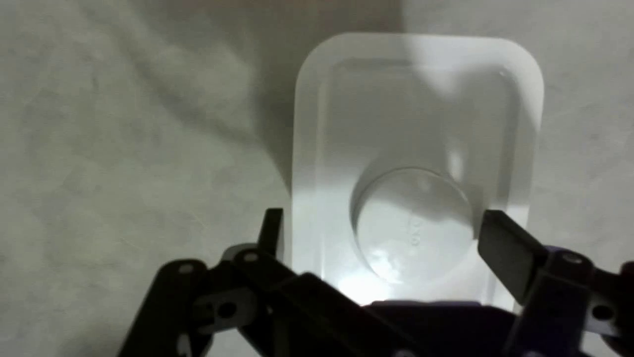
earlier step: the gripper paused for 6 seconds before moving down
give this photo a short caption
black gripper above a white rounded tray
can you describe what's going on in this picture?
a black two-fingered gripper is reaching in from the bottom over a white rectangular tray-like object with rounded corners. there's a pale round disc shape on it, and it all sits on a mottled grey surface. the light is uneven, with a bright glare near the bottom and shadows towards the top.
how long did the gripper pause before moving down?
it paused for 6 seconds.
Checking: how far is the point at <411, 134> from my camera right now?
In this image, the depth of the point at <411, 134> is roughly 6.2 in.
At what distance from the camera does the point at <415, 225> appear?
The estimated depth of the point at <415, 225> from the camera is 6.4 in.
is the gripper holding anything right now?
nothing clearly gripped
